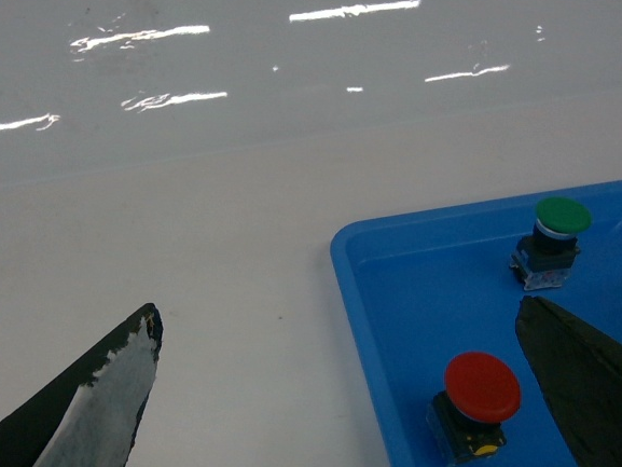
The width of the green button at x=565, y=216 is 39 mm.
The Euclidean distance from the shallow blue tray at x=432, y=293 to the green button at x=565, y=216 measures 115 mm.
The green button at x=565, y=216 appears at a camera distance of 318 mm.
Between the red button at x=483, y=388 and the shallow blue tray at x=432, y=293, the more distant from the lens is the shallow blue tray.
